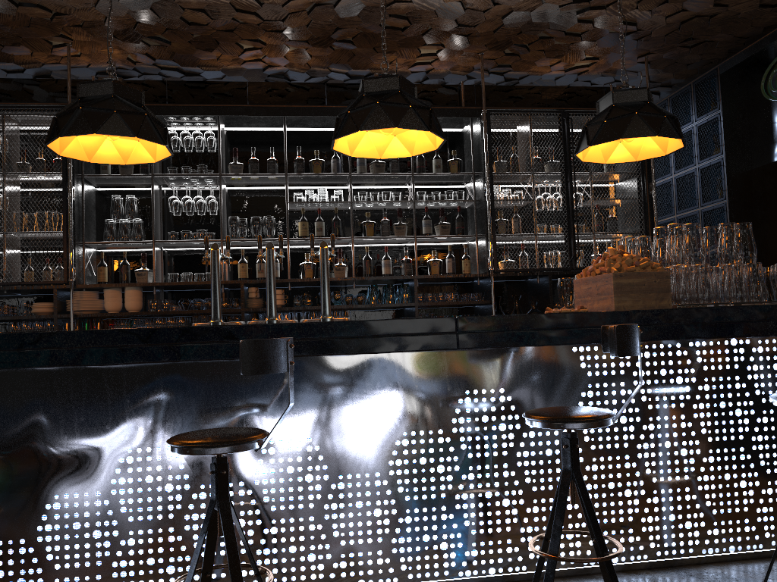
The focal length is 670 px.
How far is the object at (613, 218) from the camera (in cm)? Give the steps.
Edge pixels: (612, 205), (612, 233)
Physical size ≈ 26.6 cm
Size in the image = 233 - 205 = 28 px
Distance = focal length * physical size / size in the image = 670 * 26.6 / 28 = 636.5 cm
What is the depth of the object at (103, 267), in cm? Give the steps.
Edge pixels: (102, 252), (102, 283)
Physical size ≈ 27.2 cm
Size in the image = 283 - 252 = 31 px
Distance = focal length * physical size / size in the image = 670 * 27.2 / 31 = 587.9 cm
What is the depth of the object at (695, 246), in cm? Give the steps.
Edge pixels: (693, 223), (694, 264)
Physical size ≈ 20.8 cm
Size in the image = sqrt((694 - 693)^2 + (264 - 223)^2) = 41 px
Distance = focal length * physical size / size in the image = 670 * 20.8 / 41 = 339.9 cm
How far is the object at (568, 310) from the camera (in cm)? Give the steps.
Edge pixels: (545, 310), (587, 309)
Physical size ≈ 20.0 cm
Size in the image = sqrt((587 - 545)^2 + (310 - 309)^2) = 42 px
Distance = focal length * physical size / size in the image = 670 * 20.0 / 42 = 319.0 cm
